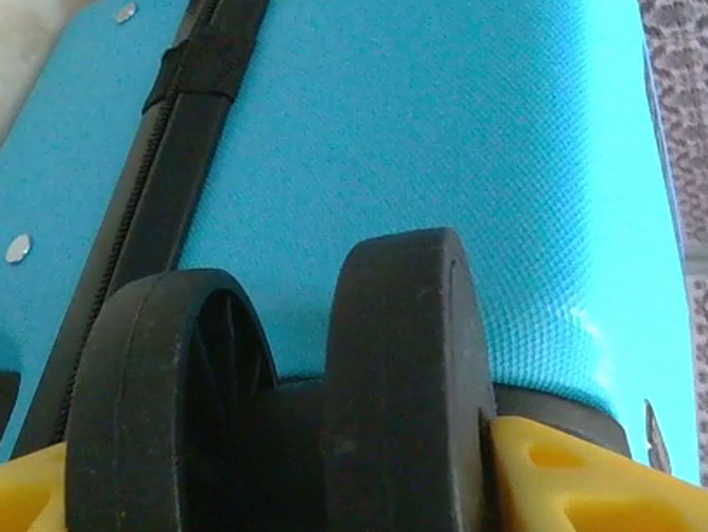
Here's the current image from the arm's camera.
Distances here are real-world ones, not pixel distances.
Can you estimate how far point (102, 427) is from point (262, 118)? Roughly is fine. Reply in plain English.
Approximately 5 in.
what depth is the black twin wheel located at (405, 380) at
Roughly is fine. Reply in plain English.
Estimated at 3 in.
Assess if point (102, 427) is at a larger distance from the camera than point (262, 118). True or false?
false
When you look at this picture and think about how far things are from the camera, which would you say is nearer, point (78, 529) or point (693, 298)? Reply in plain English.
That would be point (78, 529).
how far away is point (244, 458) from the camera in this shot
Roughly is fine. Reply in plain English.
It's 3 in away.
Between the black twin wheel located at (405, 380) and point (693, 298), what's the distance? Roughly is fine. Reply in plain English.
Around 37 in, point to point.
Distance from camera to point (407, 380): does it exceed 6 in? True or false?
false
